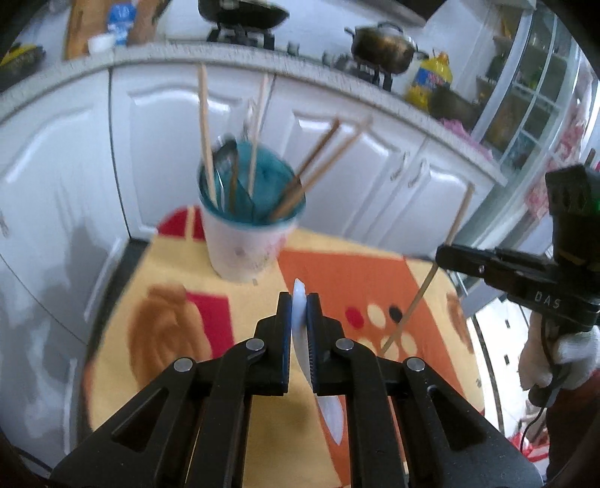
From the camera's viewpoint, the closer of the surface at 351,163 and the surface at 331,315 is the surface at 331,315.
Measured from the camera, the surface at 159,210 is 68.5cm away.
The surface at 131,406 lies at roughly 4.2cm from the camera.
In this photo, of the surface at 156,104 and the surface at 405,223, the more distant one is the surface at 405,223.
The surface at 159,210 lies at a distance from the surface at 331,315 of about 67.8cm.
The surface at 296,110 appears at a camera distance of 48.9cm.
